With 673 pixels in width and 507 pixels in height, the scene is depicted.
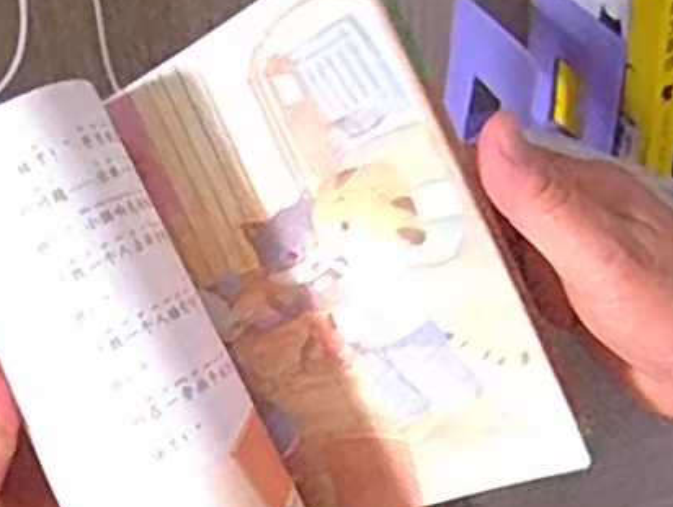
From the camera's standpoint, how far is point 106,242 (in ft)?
0.990

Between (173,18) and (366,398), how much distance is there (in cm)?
34.4

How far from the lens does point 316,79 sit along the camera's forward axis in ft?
1.087

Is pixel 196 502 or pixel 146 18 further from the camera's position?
pixel 146 18

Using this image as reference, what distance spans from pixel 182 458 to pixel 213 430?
0.014m

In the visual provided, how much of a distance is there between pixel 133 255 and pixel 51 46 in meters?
0.331

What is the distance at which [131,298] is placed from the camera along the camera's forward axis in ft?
0.989

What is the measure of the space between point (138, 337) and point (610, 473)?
25.0 cm

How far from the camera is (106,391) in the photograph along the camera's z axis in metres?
0.296

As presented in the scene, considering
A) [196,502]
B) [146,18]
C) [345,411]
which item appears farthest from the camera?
[146,18]

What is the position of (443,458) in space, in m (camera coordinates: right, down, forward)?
(0.038, 0.074, 0.341)

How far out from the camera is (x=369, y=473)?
35.4 centimetres

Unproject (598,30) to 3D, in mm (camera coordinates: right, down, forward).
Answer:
(161, -137, 611)

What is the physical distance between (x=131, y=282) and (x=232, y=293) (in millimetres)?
64

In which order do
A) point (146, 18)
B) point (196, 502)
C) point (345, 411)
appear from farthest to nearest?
point (146, 18) → point (345, 411) → point (196, 502)

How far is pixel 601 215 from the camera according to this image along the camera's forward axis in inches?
12.33

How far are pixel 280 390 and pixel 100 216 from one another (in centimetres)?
10.3

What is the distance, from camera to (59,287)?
0.971 feet

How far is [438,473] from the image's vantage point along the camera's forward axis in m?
0.343

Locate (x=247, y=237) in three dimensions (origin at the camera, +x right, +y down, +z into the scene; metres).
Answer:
(-0.034, -0.006, 0.355)

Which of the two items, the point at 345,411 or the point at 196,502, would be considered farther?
the point at 345,411

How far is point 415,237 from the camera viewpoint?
1.081ft
